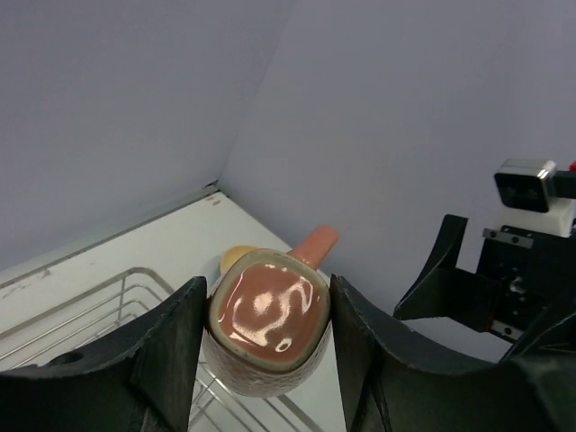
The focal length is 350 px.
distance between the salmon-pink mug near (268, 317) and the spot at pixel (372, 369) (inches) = 2.2
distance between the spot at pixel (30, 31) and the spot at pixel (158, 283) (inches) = 12.4
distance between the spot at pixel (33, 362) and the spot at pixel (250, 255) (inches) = 17.7
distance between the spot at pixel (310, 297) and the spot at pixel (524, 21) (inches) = 26.7
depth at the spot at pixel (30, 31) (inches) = 13.9
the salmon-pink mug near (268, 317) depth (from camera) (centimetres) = 12.8
